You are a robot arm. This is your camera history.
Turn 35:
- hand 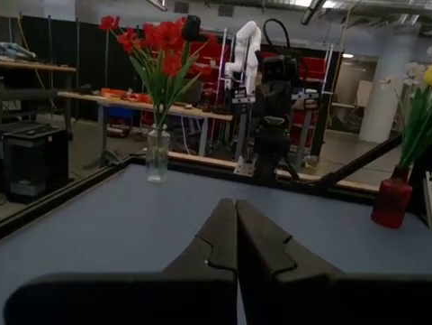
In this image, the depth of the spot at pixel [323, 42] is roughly 4.71 m.
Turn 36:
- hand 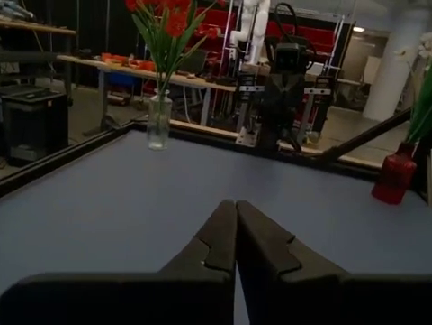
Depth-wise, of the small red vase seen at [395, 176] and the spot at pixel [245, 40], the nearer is the small red vase seen at [395, 176].
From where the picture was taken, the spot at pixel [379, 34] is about 4.49 m away.
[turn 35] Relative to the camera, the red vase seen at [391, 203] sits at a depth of 0.60 m.
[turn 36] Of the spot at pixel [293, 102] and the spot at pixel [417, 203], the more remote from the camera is the spot at pixel [417, 203].
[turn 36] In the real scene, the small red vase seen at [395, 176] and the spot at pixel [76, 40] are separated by 4.09 m, point to point.
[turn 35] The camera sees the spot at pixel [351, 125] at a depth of 4.89 m.
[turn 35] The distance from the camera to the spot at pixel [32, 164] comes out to 2.19 m.
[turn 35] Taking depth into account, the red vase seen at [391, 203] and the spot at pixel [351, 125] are 4.74 m apart.
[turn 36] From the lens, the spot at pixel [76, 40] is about 3.69 m away.
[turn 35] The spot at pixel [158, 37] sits 0.50 m from the camera.
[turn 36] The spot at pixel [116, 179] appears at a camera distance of 0.50 m.
